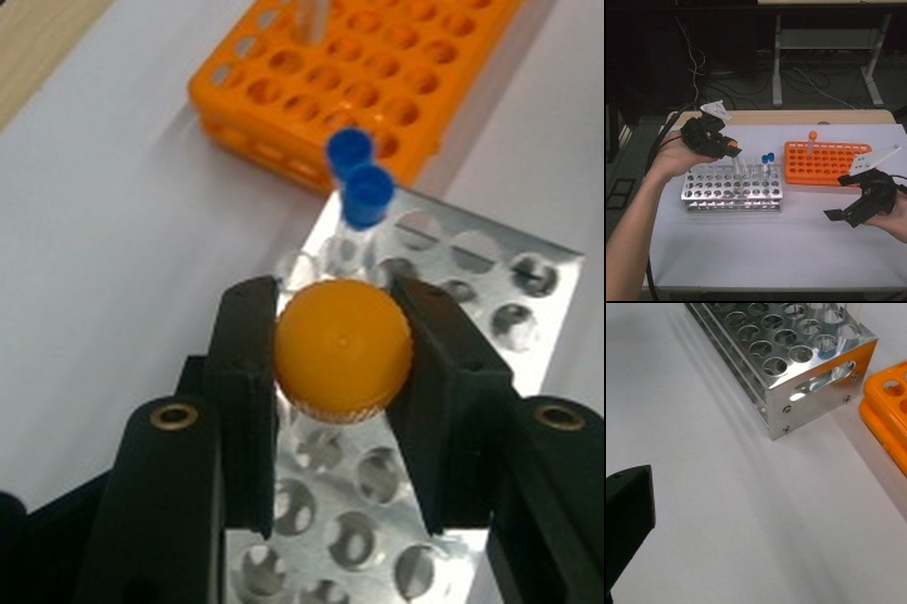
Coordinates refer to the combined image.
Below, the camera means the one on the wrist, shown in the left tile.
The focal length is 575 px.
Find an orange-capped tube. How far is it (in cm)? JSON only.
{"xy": [344, 349], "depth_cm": 8.3}
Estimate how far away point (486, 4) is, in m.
0.312
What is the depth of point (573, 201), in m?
0.313
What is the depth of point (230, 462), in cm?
7.8
